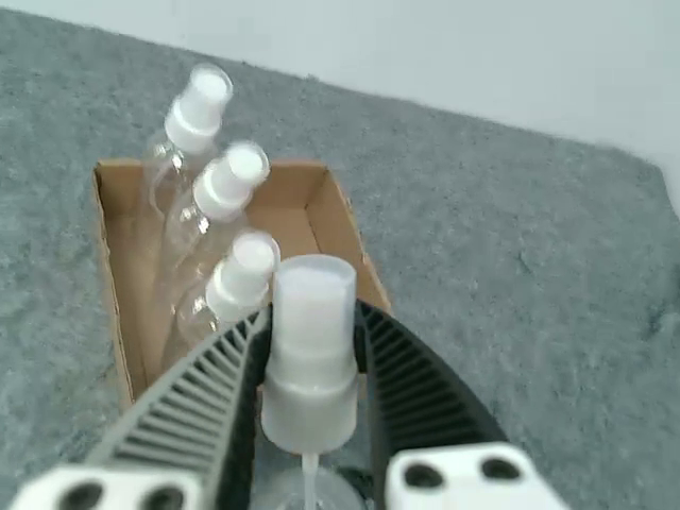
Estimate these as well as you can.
I want to know how far pixel (323, 51) is from the camera. (in inches)
20.9 inches.
Find the distance between pixel (519, 462) and the camera. (in inches)
3.0 inches.
Report the point-to-point distance between pixel (265, 345) and pixel (323, 51). (in inches)
18.9 inches.
